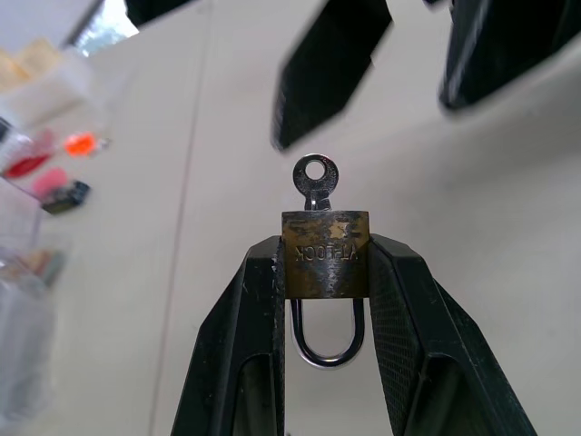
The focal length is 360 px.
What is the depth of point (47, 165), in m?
0.466
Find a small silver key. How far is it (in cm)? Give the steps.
Pixel: (316, 180)
Edges: (293, 182), (337, 182)
Apparent size = 337 - 293 = 44 px
Actual size ≈ 1.3 cm
Distance from the camera = focal length · actual size / apparent size = 360 · 1.3 / 44 = 10.6 cm
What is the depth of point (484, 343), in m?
0.062
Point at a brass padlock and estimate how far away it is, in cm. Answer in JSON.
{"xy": [325, 253], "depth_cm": 9.7}
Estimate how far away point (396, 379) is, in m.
0.070
